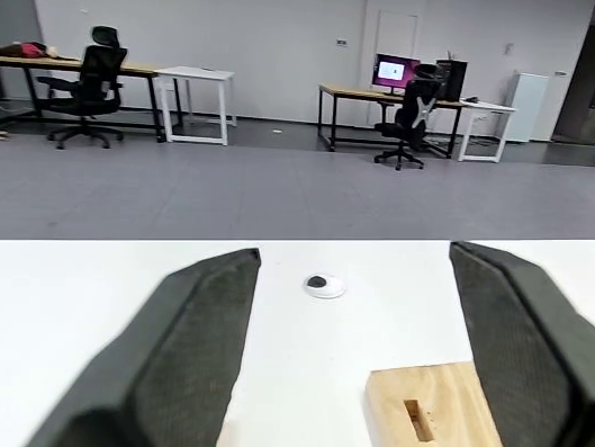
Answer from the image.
### how far away is the spot at (309,410) from the camera in this shot
Tell me briefly.
0.289 m, roughly.

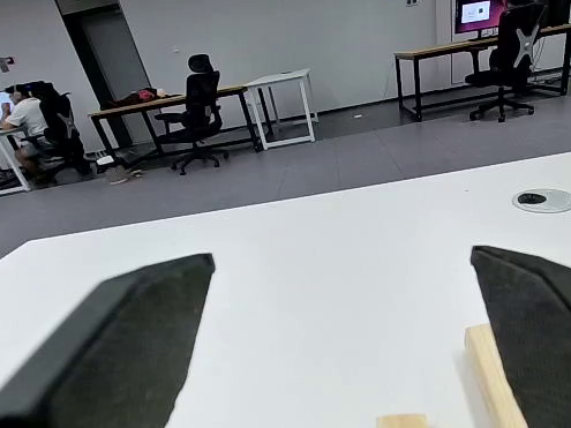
### how far away is the spot at (548,332) from the camera in this shot
Tell me briefly.
0.058 m, roughly.

